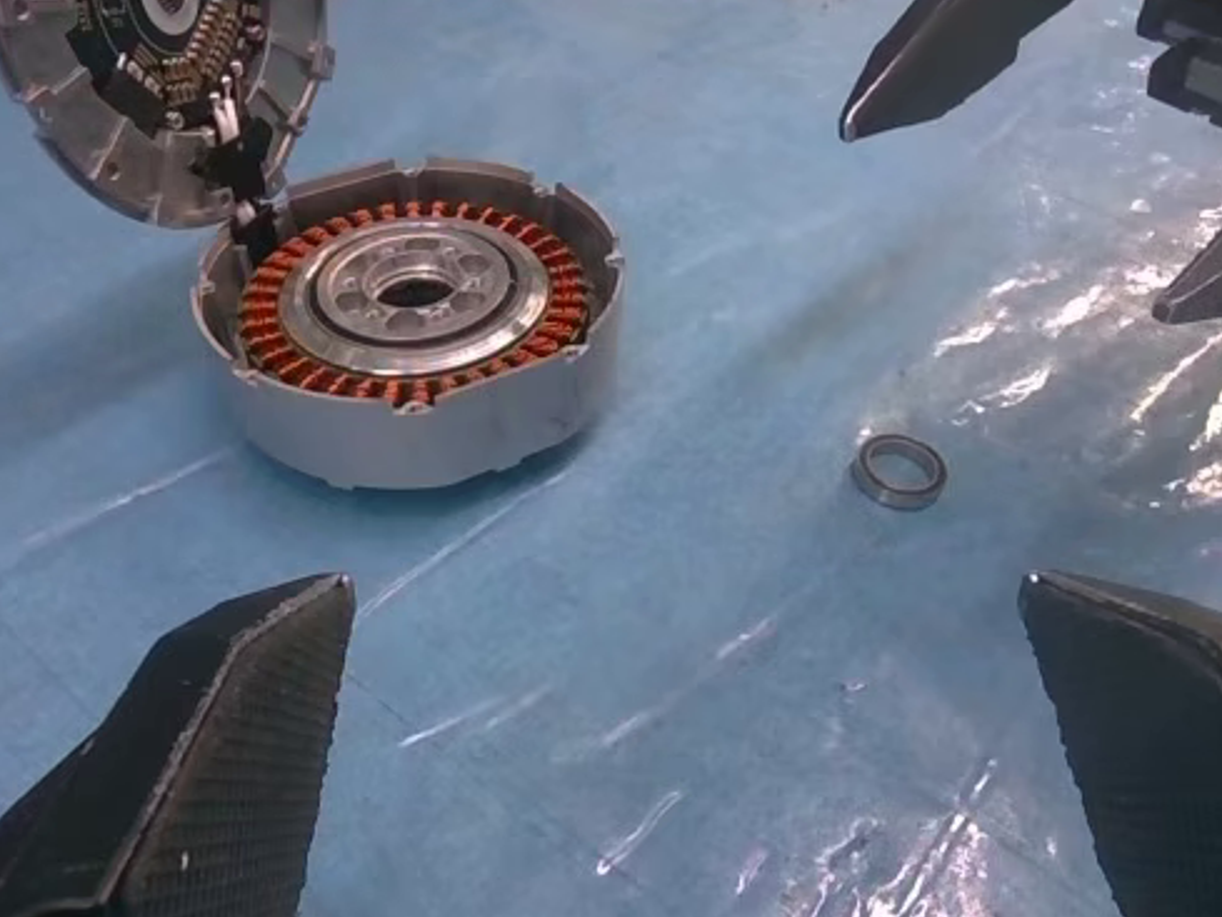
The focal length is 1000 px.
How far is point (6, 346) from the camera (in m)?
0.234
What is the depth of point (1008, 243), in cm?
26.9
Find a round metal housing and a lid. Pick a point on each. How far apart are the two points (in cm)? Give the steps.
Round metal housing: at (423, 343), depth ≈ 20.6 cm
Lid: at (131, 28), depth ≈ 19.6 cm
Offset in the image plane ≈ 8.4 cm
Depth offset = 20.6 − 19.6 = 1.0 cm
Distance = √(offset in the image plane² + depth offset²) = √(8.4² + 1.0²) = 8.5 cm
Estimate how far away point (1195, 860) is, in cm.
7.4
